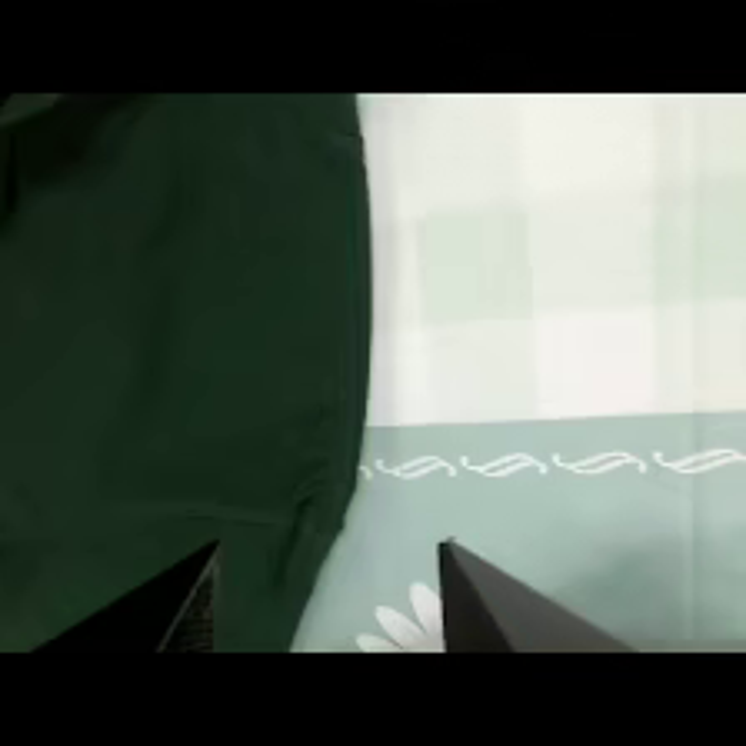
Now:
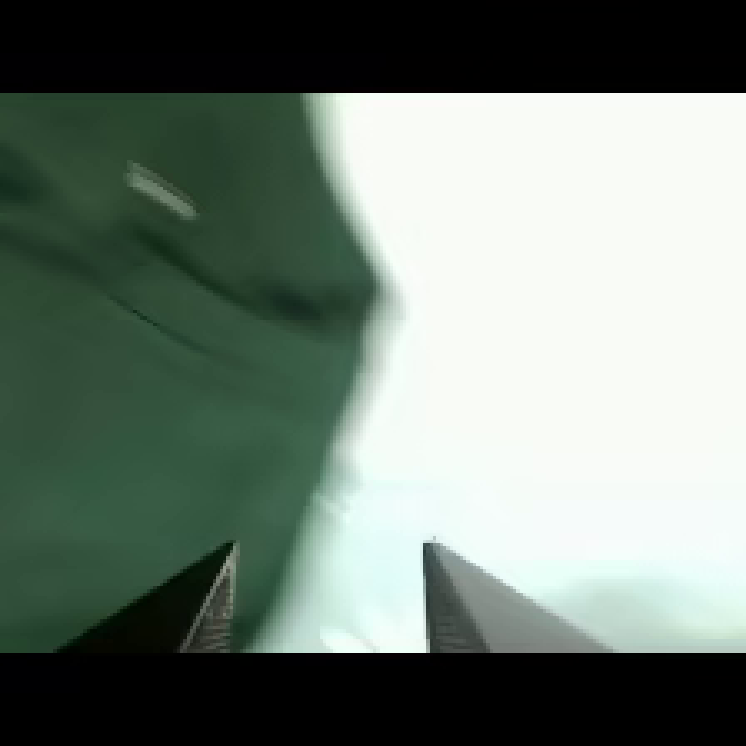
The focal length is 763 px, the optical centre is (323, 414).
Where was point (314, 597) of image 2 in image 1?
[344, 552]
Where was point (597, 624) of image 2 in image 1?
[633, 604]
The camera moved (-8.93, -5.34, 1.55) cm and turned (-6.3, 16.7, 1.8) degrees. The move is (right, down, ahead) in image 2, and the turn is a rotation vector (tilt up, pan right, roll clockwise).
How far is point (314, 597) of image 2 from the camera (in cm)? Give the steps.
In image 1: (344, 552)
Lens distortion: small
Corrected for the turn = (344, 552) rotated by (6.3, -16.7, -1.8) degrees = (121, 472)
Parallax in x = 121 − 314 = -193 px
Pixels from centre = 121 − 323 = -202 px
Depth = (focal length × move right − pixels from centre × move ahead) ÷ parallax = (763 × (-8.93) − (-202) × 1.55) ÷ (-193) = (-6813.59 − (-313.1)) ÷ (-193) = -6500.49 ÷ (-193) = 33.7 cm
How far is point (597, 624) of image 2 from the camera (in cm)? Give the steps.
In image 1: (633, 604)
Lens distortion: small
Corrected for the turn = (633, 604) rotated by (6.3, -16.7, -1.8) degrees = (396, 501)
Parallax in x = 396 − 597 = -201 px
Pixels from centre = 396 − 323 = 73 px
Depth = (focal length × move right − pixels from centre × move ahead) ÷ parallax = (763 × (-8.93) − 73 × 1.55) ÷ (-201) = (-6813.59 − 113.15) ÷ (-201) = -6926.74 ÷ (-201) = 34.5 cm
